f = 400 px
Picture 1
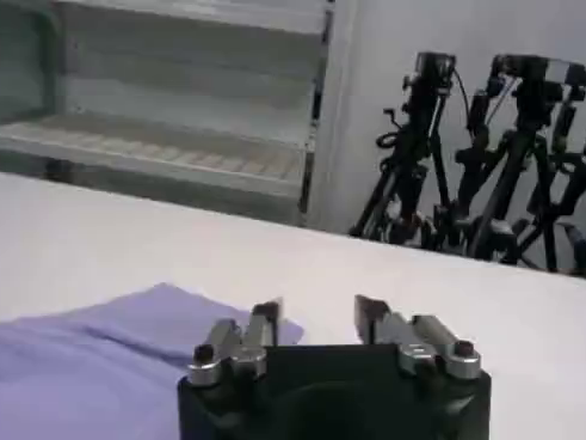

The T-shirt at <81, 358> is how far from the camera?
Around 0.30 m.
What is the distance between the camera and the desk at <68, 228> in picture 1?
It's about 0.50 m away.
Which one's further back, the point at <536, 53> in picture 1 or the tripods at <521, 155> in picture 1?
Looks like the point at <536, 53> in picture 1.
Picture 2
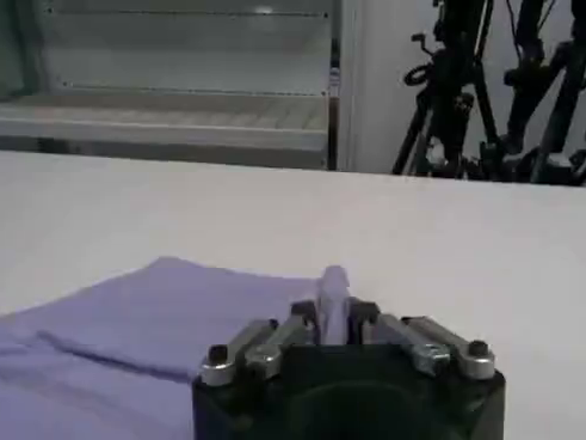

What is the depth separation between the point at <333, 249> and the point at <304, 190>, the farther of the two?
by 0.10 m
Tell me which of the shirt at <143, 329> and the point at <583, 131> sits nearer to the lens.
The shirt at <143, 329> sits closer.
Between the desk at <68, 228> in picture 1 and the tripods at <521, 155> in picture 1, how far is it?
About 0.98 m.
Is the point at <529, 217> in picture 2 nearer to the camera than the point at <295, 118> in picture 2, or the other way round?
the point at <529, 217> in picture 2
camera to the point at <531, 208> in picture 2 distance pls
I'd estimate 0.34 m.
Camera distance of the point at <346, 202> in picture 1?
Estimated at 1.41 m.
